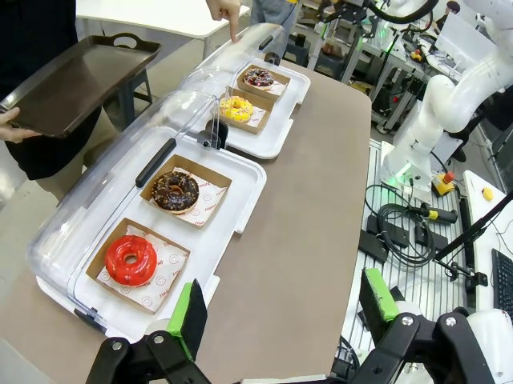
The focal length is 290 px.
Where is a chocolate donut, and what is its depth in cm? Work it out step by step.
Location: (175, 192)
Opposite edges: (155, 182), (196, 202)
Size in the image = sqrt((196 - 155)^2 + (202 - 182)^2) = 46 px
Real size ≈ 9.1 cm
Distance from the camera = focal length * real size / size in the image = 290 * 9.1 / 46 = 57.4 cm
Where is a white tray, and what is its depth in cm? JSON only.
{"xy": [123, 320], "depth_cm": 40.9}
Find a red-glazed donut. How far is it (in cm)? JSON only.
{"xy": [134, 274], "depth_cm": 43.8}
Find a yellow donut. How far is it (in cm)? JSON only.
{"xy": [236, 108], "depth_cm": 75.1}
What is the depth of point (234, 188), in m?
0.616
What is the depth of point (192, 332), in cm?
11.3
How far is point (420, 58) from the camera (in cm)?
192.8
